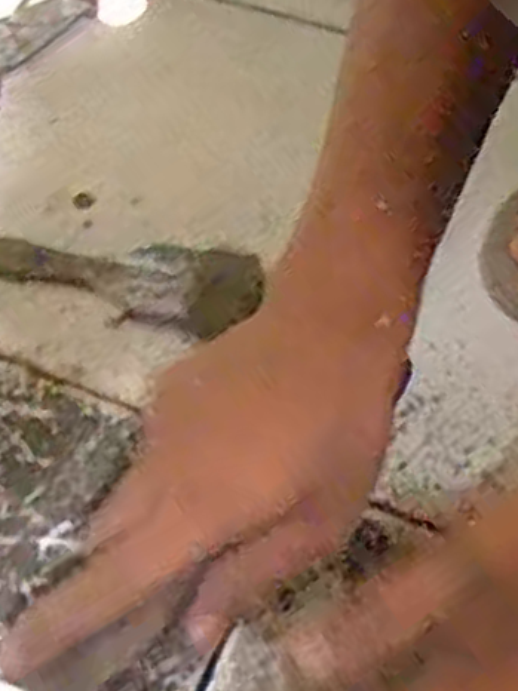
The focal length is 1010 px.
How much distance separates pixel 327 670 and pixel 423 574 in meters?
0.063

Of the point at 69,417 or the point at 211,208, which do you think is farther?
the point at 211,208

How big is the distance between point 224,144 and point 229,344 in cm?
24.4

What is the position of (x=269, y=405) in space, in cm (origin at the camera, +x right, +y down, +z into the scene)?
(0.4, 2.1, 38.3)

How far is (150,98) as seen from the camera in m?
0.642

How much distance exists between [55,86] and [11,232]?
4.76 inches

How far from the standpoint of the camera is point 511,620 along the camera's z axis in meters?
0.482

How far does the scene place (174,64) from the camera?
65.4 cm

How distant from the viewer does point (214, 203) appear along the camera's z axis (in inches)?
23.17

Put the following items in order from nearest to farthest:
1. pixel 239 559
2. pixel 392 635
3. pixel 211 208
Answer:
pixel 239 559, pixel 392 635, pixel 211 208

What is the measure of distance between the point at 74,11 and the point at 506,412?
0.394m

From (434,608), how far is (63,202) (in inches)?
11.94

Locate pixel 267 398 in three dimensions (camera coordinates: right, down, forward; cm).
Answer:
(0.3, 1.9, 38.4)

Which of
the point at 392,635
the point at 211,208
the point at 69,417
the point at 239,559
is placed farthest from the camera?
the point at 211,208

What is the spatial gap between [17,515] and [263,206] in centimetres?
21.7

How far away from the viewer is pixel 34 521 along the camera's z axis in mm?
499

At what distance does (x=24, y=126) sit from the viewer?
24.59 inches

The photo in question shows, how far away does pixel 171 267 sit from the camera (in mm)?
555

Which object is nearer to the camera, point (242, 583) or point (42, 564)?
point (242, 583)

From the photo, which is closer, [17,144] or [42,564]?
[42,564]

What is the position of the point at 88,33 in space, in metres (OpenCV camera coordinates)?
(-0.117, -0.215, 0.670)

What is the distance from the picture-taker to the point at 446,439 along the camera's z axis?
516 millimetres

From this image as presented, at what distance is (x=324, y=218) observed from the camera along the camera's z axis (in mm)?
395
